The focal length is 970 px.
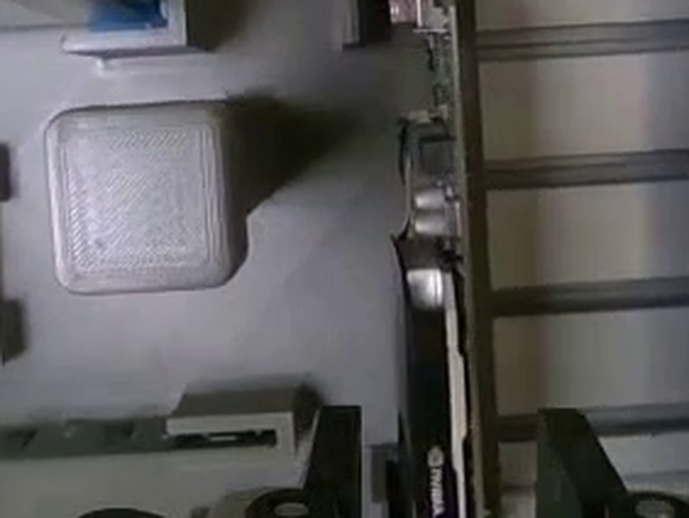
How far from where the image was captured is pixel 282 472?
11.73 inches

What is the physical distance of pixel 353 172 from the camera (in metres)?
0.286

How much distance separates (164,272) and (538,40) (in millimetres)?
173

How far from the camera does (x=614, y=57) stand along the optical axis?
0.930 feet

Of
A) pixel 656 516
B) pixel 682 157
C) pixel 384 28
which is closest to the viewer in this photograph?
pixel 656 516

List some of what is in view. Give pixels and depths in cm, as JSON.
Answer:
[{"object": "grey tray", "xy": [311, 67], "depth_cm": 28.1}, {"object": "gpu", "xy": [431, 353], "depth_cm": 21.8}]

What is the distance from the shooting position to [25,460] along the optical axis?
278 mm

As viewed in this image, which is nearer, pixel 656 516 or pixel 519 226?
pixel 656 516

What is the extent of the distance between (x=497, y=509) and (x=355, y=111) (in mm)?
130

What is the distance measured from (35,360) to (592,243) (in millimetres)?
172

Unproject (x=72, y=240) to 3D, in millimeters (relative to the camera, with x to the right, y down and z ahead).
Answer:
(-41, -3, 149)

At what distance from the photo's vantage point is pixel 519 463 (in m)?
0.307

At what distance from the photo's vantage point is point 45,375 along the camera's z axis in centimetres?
29.8

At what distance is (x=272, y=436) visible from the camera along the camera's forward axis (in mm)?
281

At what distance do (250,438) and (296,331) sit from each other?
0.113 ft

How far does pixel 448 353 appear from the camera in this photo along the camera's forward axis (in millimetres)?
217

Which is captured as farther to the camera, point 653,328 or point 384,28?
point 653,328

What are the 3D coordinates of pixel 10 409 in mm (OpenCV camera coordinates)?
(-100, 45, 300)
